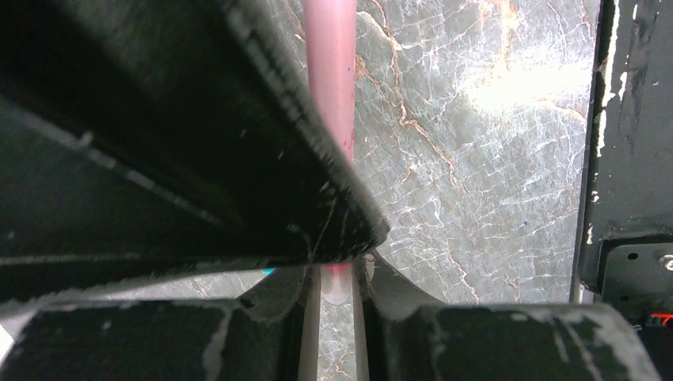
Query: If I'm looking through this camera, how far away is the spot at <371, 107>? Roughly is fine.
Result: 23 cm
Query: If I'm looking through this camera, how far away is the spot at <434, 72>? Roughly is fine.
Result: 21 cm
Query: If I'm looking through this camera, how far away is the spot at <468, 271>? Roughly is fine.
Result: 28 cm
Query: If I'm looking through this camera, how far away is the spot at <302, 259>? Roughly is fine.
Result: 8 cm
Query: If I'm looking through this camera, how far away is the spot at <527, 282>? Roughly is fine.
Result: 27 cm
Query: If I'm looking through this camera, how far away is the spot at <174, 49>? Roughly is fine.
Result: 4 cm
